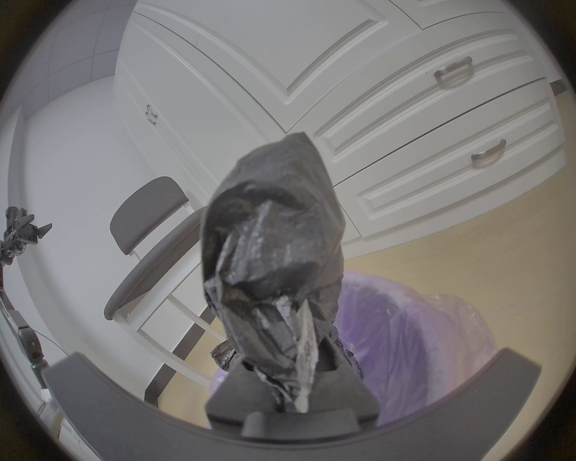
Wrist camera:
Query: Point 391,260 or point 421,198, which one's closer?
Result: Point 421,198
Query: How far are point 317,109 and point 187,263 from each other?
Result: 458 mm
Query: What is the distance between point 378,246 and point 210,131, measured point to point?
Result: 675 mm
